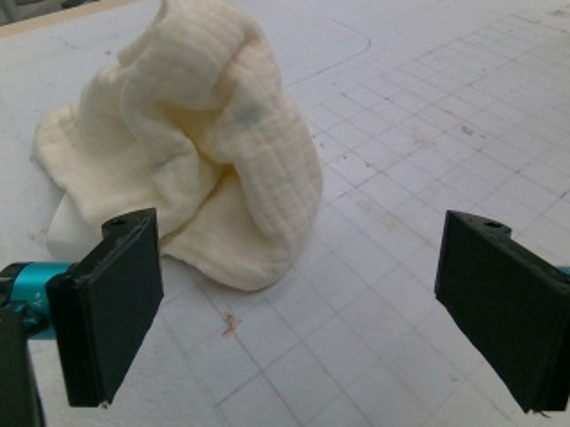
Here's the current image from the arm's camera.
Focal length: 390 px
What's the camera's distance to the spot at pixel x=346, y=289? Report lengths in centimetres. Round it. 17 cm
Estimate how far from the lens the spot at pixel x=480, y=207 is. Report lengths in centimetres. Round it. 21 cm
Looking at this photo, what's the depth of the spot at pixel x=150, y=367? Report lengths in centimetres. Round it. 14 cm
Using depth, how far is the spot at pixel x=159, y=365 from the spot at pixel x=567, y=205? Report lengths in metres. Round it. 0.22 m
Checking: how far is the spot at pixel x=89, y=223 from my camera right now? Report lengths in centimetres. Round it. 17 cm
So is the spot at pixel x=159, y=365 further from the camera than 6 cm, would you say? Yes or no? yes
